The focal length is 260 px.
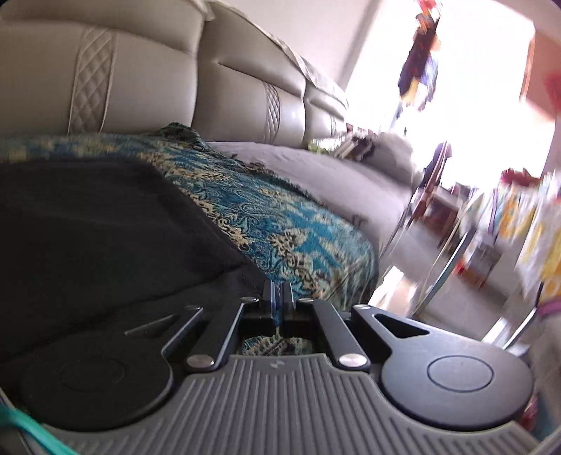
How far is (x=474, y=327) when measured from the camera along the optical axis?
3.874ft

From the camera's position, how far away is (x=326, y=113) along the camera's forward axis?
1.350 m

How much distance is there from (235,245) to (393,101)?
254.0 cm

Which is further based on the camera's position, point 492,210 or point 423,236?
point 423,236

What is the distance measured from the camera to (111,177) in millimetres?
213

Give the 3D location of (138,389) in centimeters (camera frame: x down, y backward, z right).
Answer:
(3.6, -4.1, -3.0)

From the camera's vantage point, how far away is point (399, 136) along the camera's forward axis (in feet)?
4.822

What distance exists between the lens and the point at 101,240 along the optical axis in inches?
5.53

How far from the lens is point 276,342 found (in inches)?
6.35

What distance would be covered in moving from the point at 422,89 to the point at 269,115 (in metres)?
2.054

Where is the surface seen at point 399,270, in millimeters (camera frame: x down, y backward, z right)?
(334, -1603, 827)

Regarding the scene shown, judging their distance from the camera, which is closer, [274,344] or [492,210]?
[274,344]

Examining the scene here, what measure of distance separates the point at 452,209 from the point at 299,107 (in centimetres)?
212.8

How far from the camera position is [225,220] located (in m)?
0.264

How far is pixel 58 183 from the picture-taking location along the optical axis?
0.162 meters

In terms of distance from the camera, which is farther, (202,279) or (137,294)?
(202,279)

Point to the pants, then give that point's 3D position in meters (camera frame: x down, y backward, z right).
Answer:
(98,224), at (0.002, -0.150, -0.123)

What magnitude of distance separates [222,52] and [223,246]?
74.0 cm

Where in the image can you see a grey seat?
(333,174)
